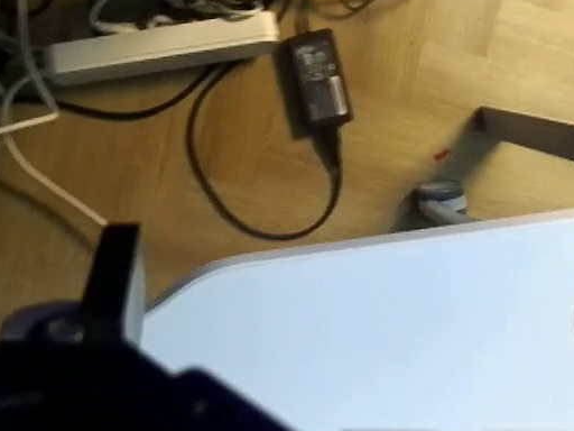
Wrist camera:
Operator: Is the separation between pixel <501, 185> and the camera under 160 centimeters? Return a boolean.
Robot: true
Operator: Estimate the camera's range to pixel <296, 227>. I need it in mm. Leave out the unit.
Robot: 1223
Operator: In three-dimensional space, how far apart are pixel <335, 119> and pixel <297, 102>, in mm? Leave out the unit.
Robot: 62
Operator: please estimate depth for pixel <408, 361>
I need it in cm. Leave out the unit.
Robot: 50
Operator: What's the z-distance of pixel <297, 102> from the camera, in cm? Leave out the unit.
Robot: 119
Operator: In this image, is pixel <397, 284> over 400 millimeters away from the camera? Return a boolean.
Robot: true
